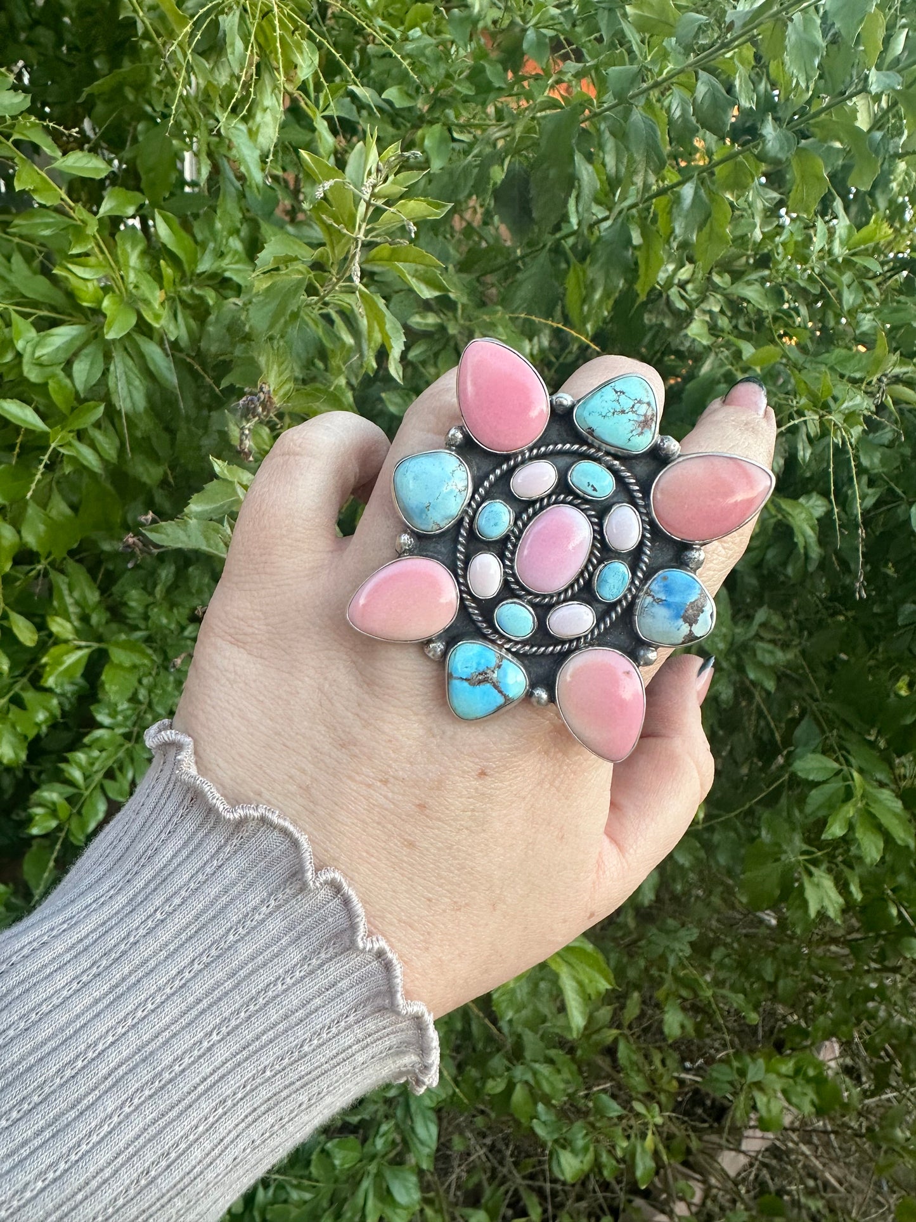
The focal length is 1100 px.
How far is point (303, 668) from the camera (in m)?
0.181
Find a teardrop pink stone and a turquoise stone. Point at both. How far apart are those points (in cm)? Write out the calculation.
Teardrop pink stone: at (709, 495), depth ≈ 17.3 cm
Turquoise stone: at (432, 489), depth ≈ 17.1 cm
Offset in the image plane ≈ 4.3 cm
Depth offset = 17.3 − 17.1 = 0.2 cm
Distance = √(offset in the image plane² + depth offset²) = √(4.3² + 0.2²) = 4.3 cm
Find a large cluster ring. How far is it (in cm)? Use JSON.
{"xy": [553, 548], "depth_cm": 17.3}
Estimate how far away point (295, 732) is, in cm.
17.9
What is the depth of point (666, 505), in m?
0.175
